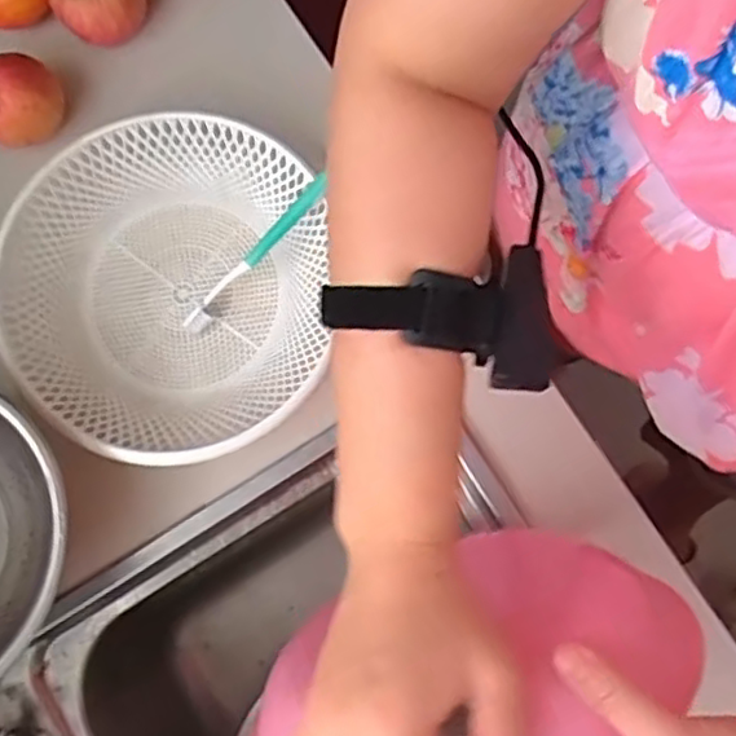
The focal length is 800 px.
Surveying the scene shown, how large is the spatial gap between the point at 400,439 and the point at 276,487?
0.827 feet

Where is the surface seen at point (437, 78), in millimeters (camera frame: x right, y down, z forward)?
(31, -129, 349)

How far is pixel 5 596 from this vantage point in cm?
55.7

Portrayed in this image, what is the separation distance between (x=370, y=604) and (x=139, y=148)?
0.422m

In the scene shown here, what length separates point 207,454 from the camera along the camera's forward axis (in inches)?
21.85

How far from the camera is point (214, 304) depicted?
2.016ft

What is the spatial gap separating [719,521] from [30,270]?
1153 millimetres

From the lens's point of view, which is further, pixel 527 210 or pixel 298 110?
pixel 298 110

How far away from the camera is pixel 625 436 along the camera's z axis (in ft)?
4.550

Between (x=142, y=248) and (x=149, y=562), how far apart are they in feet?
0.799

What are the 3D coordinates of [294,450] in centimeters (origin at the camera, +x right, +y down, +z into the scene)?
(-5.6, 6.2, 60.1)

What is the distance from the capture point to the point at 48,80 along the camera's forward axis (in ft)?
1.963

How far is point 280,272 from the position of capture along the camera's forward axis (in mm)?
616

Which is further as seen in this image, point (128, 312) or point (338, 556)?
point (338, 556)

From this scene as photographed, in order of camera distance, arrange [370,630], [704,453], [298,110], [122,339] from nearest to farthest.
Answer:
[370,630]
[704,453]
[122,339]
[298,110]

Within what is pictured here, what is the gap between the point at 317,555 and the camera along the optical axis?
0.792 metres

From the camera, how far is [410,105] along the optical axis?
35.3 centimetres

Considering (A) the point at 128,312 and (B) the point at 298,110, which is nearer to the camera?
(A) the point at 128,312

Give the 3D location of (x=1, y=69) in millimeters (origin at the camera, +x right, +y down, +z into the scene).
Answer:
(-274, -223, 580)

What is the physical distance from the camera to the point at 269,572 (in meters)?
0.783

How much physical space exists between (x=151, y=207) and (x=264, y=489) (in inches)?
9.68

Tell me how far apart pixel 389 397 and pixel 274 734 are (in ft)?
0.719

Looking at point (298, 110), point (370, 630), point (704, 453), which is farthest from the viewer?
point (298, 110)
